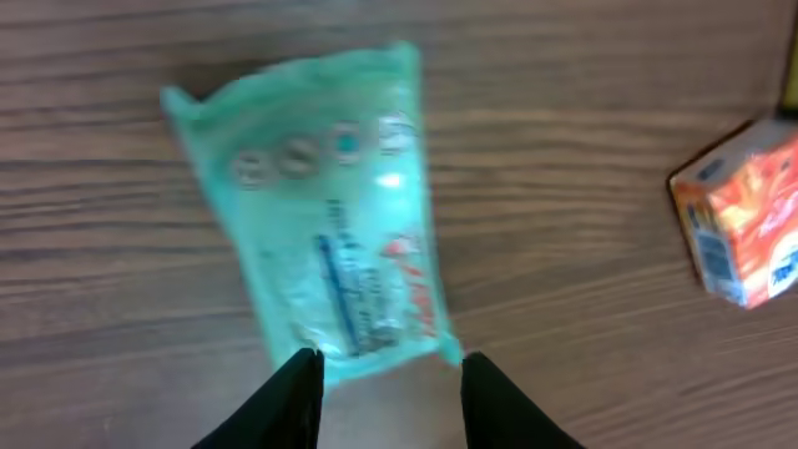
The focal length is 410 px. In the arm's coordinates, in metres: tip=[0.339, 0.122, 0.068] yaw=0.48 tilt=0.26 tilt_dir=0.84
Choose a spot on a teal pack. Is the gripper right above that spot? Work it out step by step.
Teal pack: pixel (303, 139)
Where the gripper would land: (358, 269)
Error right in the picture ≈ -0.016 m
Error up in the picture ≈ 0.047 m
Picture right, in the arm's axes = (cos(yaw), sin(yaw)) = (cos(0.48), sin(0.48)) = (0.887, 0.462)
Picture up, in the arm's axes = (-sin(yaw), cos(yaw)) = (-0.462, 0.887)
Move = error right × picture right + error up × picture up = -0.016 × (0.887, 0.462) + 0.047 × (-0.462, 0.887) = (-0.036, 0.034) m
New position = tip + move = (0.339, 0.122) + (-0.036, 0.034) = (0.303, 0.156) m
Length of the move = √((-0.036)² + 0.034²) = 0.050 m
Lined up (within 0.02 m)? 0.050 ≥ 0.02, so no
